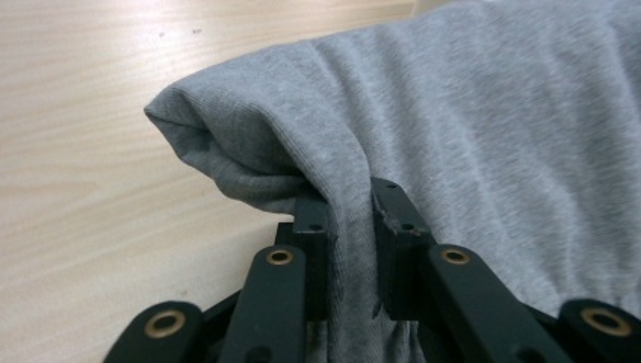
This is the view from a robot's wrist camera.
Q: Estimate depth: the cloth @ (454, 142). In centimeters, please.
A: 13.4 cm.
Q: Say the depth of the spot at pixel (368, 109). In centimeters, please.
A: 12.8 cm.
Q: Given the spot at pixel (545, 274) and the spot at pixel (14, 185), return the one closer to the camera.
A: The spot at pixel (545, 274).
